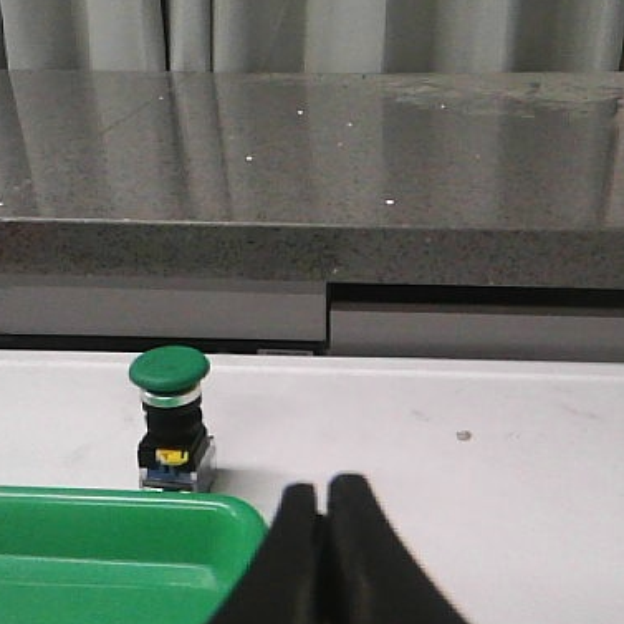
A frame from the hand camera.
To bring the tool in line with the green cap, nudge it left.
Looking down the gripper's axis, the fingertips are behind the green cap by 10.0 in.
